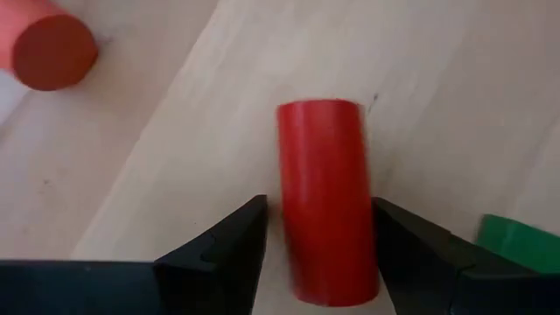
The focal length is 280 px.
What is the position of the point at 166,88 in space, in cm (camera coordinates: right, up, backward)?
(-4.6, 2.9, -11.3)

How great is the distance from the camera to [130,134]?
0.11m

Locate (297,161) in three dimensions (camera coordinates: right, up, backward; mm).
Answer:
(5, 0, -89)

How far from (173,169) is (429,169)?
0.332 ft

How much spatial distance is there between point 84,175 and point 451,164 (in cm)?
14.6

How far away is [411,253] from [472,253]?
0.01 m

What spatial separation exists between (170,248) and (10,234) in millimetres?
63

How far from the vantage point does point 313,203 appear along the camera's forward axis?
0.283 feet

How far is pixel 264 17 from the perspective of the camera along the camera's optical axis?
4.51 inches

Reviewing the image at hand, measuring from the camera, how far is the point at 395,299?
8.2 cm

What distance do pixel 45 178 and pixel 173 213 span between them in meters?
0.05

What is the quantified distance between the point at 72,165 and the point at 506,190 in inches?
6.81

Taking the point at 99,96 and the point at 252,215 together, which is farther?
the point at 99,96

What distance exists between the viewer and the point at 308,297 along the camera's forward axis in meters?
0.09

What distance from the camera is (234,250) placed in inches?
2.55

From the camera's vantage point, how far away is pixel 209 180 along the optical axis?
112 millimetres

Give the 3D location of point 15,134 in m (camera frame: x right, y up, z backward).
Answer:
(-0.107, 0.011, -0.112)

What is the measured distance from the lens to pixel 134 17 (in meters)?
0.11

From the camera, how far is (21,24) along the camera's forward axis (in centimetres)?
8.5

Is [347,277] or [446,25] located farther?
[446,25]

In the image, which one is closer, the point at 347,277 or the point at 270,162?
the point at 347,277
